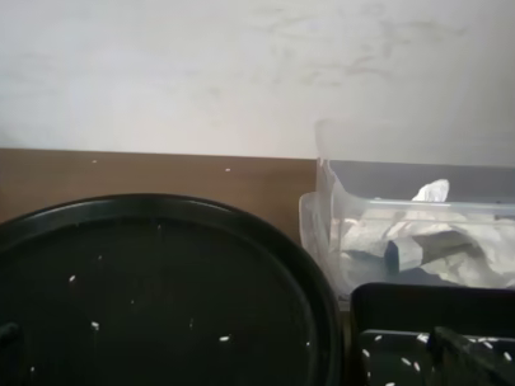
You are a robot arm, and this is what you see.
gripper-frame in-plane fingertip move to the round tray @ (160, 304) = 5.4 cm left and 15.5 cm down
